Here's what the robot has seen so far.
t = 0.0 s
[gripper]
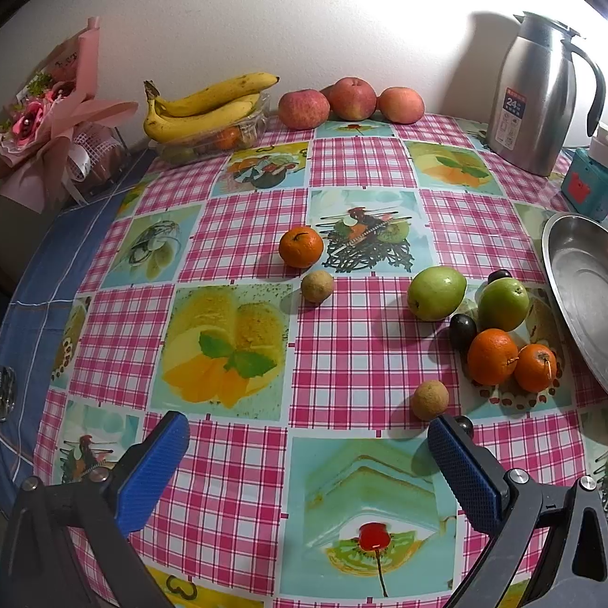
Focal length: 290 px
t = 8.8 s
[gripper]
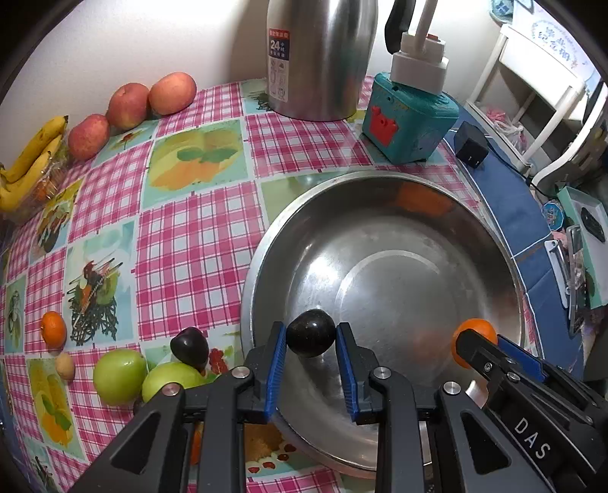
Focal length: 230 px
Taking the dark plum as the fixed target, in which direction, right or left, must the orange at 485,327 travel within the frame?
Left.

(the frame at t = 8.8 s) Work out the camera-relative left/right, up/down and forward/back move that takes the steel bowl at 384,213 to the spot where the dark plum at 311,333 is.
Left: 0.065 metres, down: 0.079 metres, back: 0.084 metres.

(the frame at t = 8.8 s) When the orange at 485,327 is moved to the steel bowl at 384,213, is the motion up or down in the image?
Up.

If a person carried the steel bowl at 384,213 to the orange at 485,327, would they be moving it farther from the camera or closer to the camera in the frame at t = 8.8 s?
Closer.

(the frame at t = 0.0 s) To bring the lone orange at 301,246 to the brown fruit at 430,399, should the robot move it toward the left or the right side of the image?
Right.

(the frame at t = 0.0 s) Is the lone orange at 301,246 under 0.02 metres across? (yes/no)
No.

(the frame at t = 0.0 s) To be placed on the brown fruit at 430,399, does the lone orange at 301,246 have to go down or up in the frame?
Down.

